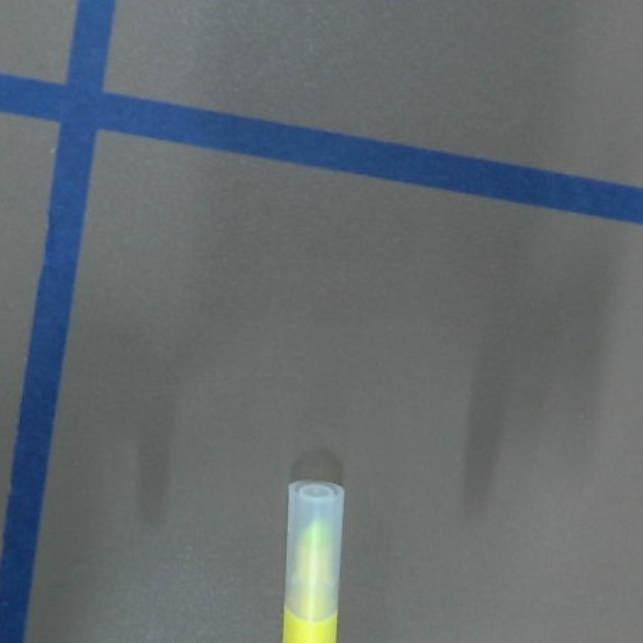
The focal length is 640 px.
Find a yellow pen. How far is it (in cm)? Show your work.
Pixel: (313, 502)
Endpoints: (285, 575), (338, 577)
Apparent size = sqrt((338 - 285)^2 + (577 - 575)^2) = 53 px
Physical size ≈ 1.5 cm
Distance = focal length * physical size / apparent size = 640 * 1.5 / 53 = 18.1 cm
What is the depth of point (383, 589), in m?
0.195
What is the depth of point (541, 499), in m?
0.194
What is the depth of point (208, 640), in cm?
19.5
